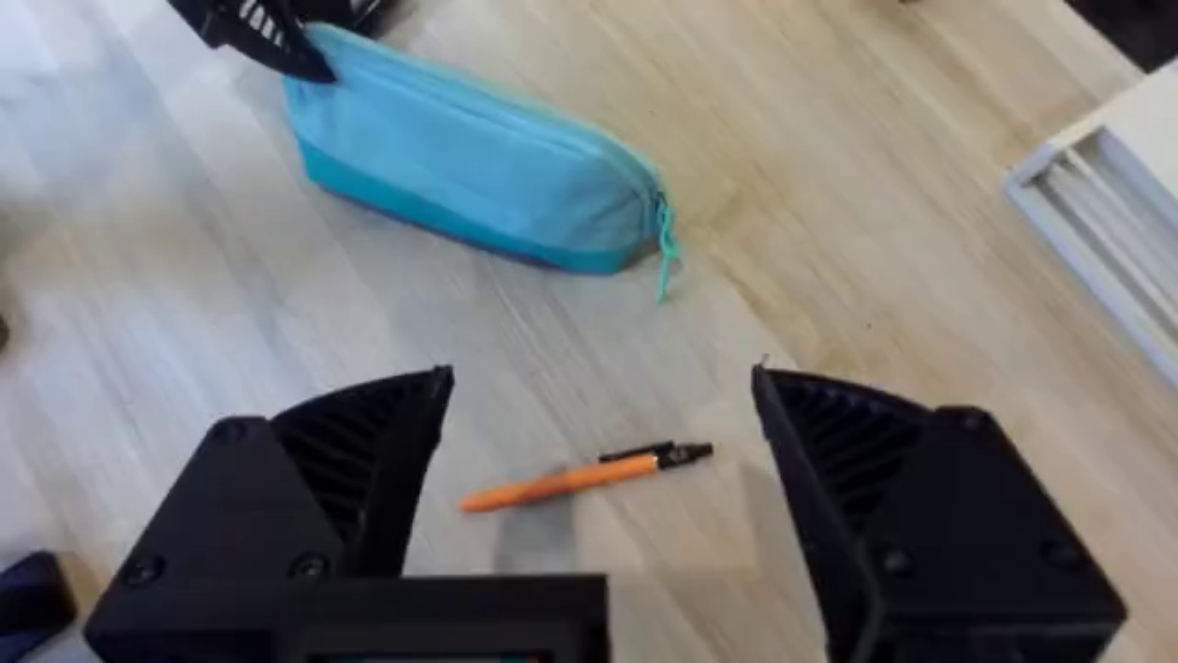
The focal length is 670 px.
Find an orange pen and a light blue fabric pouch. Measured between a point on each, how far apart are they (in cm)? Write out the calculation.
Orange pen: pixel (632, 463), depth: about 37.8 cm
Light blue fabric pouch: pixel (492, 172), depth: about 36.6 cm
Gap across the image: about 17.8 cm
Depth gap = 37.8 - 36.6 = 1.2 cm
Distance = sqrt(gap across the image^2 + depth gap^2) = sqrt(17.8^2 + 1.2^2) = 17.8 cm
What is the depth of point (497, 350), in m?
0.407
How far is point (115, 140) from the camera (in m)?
0.453
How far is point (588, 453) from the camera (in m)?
0.388
